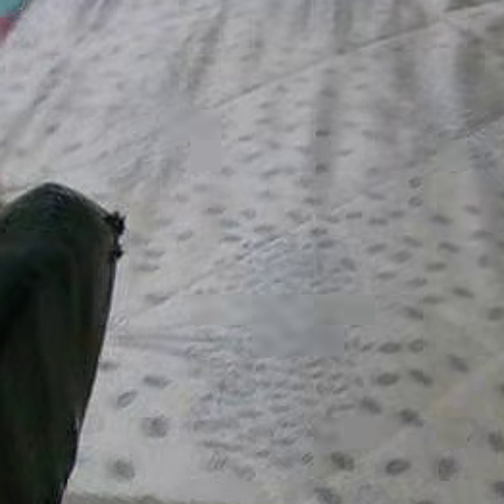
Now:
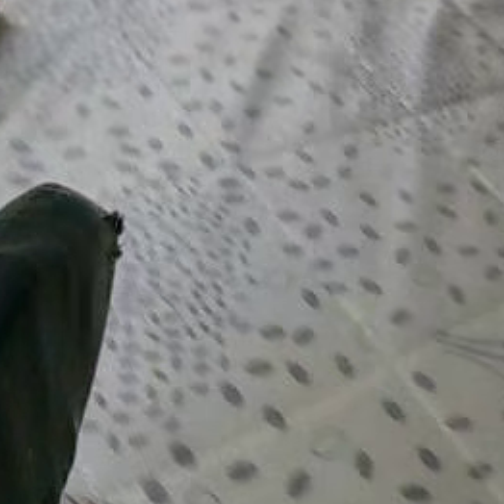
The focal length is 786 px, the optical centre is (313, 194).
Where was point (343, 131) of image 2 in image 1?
[403, 166]
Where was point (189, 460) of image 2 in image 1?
[350, 465]
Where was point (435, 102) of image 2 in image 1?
[477, 123]
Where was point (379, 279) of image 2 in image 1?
[469, 285]
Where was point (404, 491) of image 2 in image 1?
out of view
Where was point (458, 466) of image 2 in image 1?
out of view
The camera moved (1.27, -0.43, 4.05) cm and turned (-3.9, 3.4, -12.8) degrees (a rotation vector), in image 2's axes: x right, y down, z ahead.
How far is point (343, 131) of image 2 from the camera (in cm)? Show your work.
In image 1: (403, 166)
Lens distortion: small
With the camera's turn undone = (403, 166) rotated by (3.9, -3.4, 12.8) degrees = (367, 128)
Shift in x = 367 - 343 = 24 px
Pixels from centre = 367 - 313 = 54 px
Depth = (focal length * move right - pixels from centre * move ahead) / shift = (786 * 1.27 - 54 * 4.05) / 24 = (998.22 - 218.7) / 24 = 779.52 / 24 = 32.5 cm
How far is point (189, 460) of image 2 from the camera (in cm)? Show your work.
In image 1: (350, 465)
Lens distortion: small
With the camera's turn undone = (350, 465) rotated by (3.9, -3.4, 12.8) degrees = (250, 403)
Shift in x = 250 - 189 = 61 px
Pixels from centre = 250 - 313 = -63 px
Depth = (focal length * move right - pixels from centre * move ahead) / shift = (786 * 1.27 - (-63) * 4.05) / 61 = (998.22 - (-255.15)) / 61 = 1253.37 / 61 = 20.5 cm
